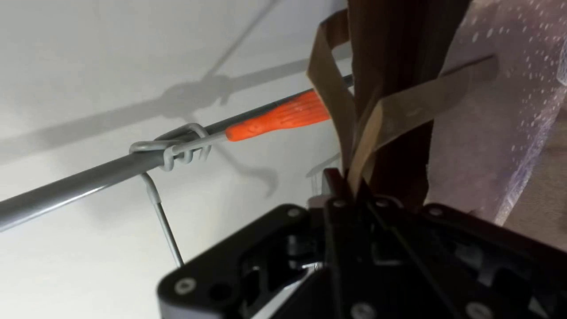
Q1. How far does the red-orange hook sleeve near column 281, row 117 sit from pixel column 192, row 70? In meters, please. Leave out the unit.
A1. 0.397

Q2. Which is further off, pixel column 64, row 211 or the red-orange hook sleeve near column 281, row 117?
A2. pixel column 64, row 211

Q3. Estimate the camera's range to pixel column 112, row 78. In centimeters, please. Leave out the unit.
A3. 48.4

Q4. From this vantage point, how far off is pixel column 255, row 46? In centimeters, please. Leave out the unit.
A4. 69.0

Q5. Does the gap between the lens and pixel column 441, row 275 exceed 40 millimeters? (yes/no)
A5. Yes

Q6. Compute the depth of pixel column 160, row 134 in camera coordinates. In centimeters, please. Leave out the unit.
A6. 58.5

